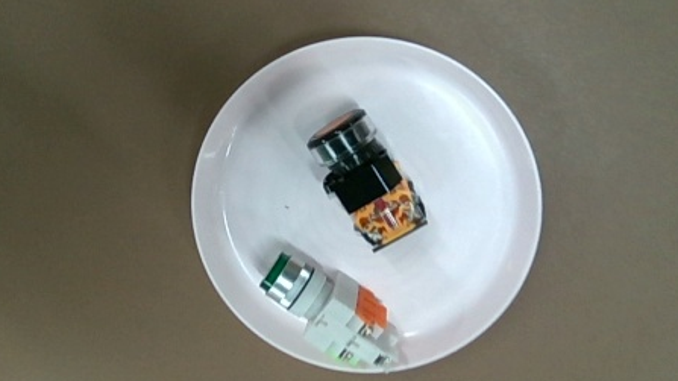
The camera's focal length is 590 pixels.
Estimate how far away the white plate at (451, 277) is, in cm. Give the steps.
Physical size ≈ 18.5 cm
Edge pixels: (191, 204), (540, 204)
Size in pixels = 540 − 191 = 349 px
Distance from the camera = focal length × physical size ÷ size in pixels = 590 × 18.5 ÷ 349 = 31.3 cm
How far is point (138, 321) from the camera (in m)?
0.362
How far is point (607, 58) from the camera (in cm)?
29.6
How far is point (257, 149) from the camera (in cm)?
32.3
